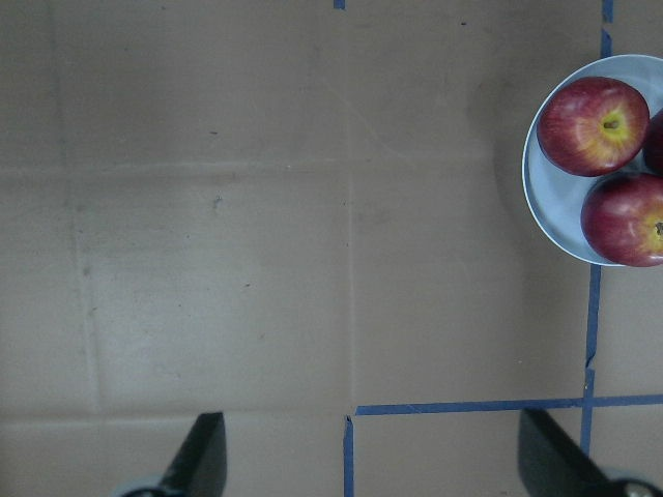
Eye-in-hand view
What is the position of the apple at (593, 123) relative to the gripper's fingertip point, as x, y, z in centimeters with camera axes x forward, y right, z up? (20.8, 18.8, 15.5)
